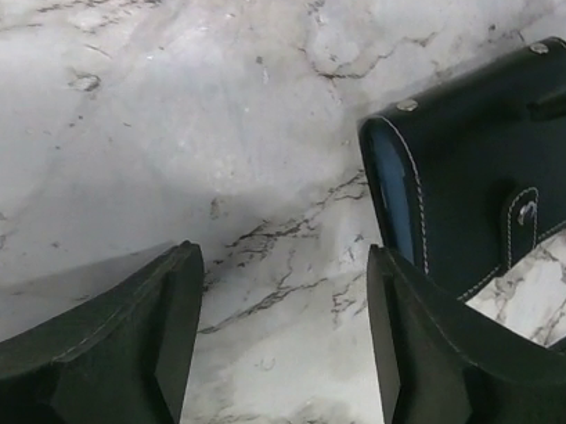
* **deeper of the spot at (273,81) and the spot at (122,2):** the spot at (273,81)
* **camera range to the spot at (346,51):** 0.172 m
* **closer to camera (the spot at (13,193) vs the spot at (195,225)):** the spot at (13,193)
* **camera depth of the spot at (82,287):** 0.141 m
* **camera-to-spot at (231,90) distance:** 0.153 m
* **real distance the spot at (195,225) to the spot at (231,90):** 0.039 m
* **the spot at (82,287) → the spot at (273,81) length:** 0.078 m
